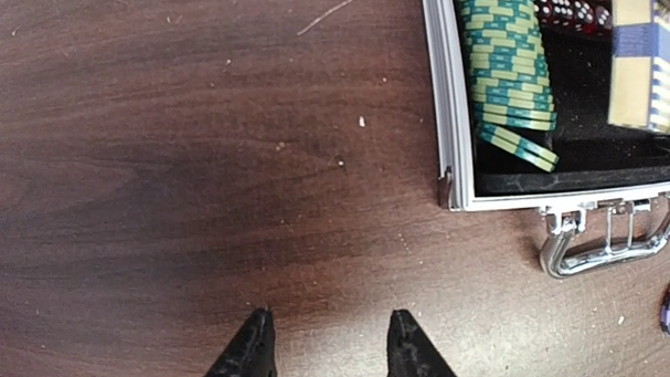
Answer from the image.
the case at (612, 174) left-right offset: 125 millimeters right
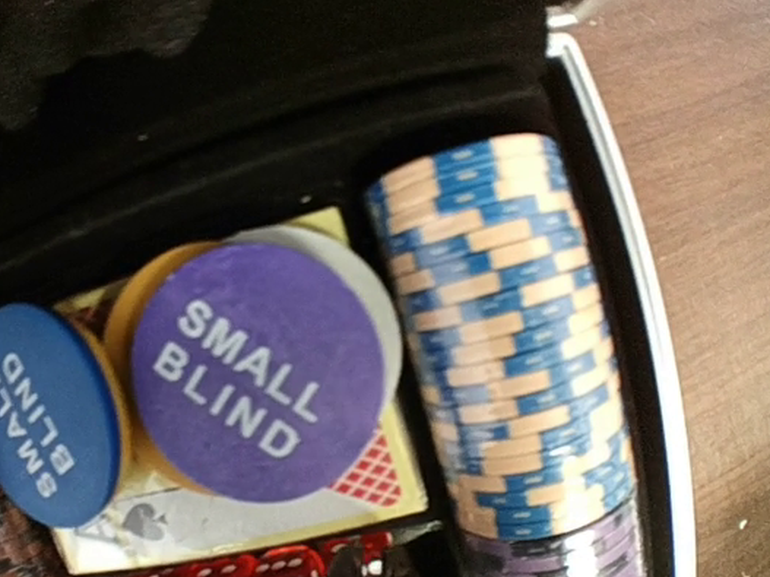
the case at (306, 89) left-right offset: 12 millimeters left
